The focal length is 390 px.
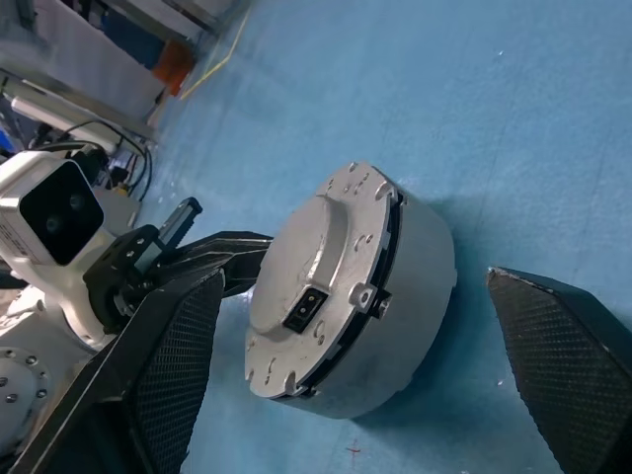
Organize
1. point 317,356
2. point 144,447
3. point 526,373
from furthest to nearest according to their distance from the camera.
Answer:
point 317,356 → point 526,373 → point 144,447

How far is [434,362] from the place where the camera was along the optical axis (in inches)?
5.72

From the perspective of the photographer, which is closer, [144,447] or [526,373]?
[144,447]

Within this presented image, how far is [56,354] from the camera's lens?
236 millimetres

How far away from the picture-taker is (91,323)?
7.93 inches

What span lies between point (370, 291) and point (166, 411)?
0.064 m

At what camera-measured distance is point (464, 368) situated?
13.5 centimetres

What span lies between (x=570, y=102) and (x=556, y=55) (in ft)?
0.101

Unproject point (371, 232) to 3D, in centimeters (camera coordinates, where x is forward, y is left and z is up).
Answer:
(12.3, -1.8, 0.2)

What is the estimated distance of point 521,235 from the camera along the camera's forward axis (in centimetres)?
14.3

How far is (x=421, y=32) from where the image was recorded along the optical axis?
25.6 centimetres

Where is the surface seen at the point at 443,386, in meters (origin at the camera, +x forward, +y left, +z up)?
(0.138, -0.046, -0.052)

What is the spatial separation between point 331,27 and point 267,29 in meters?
0.220

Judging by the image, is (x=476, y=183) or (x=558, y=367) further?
(x=476, y=183)

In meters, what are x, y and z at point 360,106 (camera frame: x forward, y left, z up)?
(0.285, -0.035, 0.096)

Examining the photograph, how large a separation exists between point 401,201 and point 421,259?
20mm

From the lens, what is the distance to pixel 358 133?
27.2 cm

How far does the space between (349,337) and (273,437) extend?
0.115 m

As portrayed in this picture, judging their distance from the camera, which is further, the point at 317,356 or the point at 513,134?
the point at 513,134

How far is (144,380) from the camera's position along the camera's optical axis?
0.061 metres

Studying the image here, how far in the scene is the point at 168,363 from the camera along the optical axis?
6.9 cm

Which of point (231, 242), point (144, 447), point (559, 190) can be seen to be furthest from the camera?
point (231, 242)
